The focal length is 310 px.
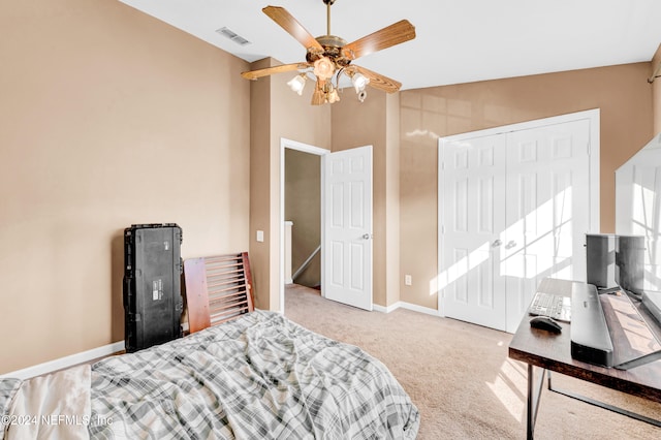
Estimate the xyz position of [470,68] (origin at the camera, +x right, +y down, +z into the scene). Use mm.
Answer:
(1437, -1554, 3172)

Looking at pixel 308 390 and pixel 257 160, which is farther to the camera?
pixel 257 160

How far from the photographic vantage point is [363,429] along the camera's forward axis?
4.48ft

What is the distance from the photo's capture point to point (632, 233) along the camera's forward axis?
5.46 feet

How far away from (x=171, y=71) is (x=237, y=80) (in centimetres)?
75

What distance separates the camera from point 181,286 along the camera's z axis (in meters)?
3.21

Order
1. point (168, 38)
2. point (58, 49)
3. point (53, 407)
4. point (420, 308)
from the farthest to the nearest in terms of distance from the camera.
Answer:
point (420, 308), point (168, 38), point (58, 49), point (53, 407)

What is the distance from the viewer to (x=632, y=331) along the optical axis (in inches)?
55.1

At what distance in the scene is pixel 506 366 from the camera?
260 cm

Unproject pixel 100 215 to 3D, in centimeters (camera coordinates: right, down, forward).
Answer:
(-198, -4, 266)

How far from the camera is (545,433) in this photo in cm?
184

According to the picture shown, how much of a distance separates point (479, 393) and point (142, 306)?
2771 mm

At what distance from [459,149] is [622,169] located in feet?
5.87

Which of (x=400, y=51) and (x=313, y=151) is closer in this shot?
(x=400, y=51)

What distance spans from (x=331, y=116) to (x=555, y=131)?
106 inches

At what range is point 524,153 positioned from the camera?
10.5 ft

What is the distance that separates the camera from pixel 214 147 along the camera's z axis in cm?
345

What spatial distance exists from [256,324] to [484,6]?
2739mm

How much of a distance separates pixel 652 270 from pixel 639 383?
24.0 inches

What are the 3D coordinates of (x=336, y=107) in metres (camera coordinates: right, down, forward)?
(0.08, -1.60, 4.40)

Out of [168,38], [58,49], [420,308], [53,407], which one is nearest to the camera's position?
[53,407]

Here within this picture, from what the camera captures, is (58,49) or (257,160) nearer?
(58,49)

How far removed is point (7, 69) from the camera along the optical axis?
221cm
